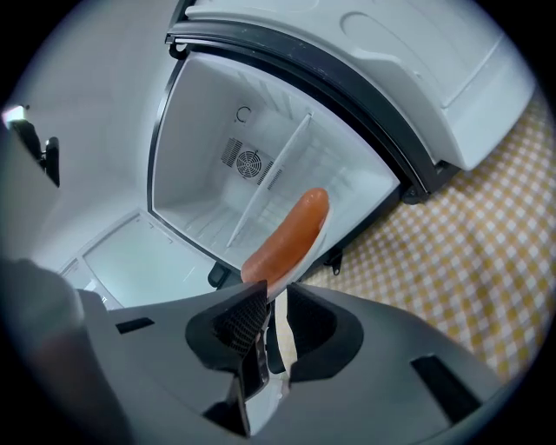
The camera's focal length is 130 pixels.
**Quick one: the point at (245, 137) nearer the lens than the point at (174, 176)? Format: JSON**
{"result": false}

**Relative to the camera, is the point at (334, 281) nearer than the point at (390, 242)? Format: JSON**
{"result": false}

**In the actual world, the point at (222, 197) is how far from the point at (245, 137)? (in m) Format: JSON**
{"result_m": 0.226}

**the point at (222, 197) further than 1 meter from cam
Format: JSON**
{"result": false}

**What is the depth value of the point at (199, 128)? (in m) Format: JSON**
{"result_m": 0.261}

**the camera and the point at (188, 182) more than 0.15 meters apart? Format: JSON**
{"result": true}

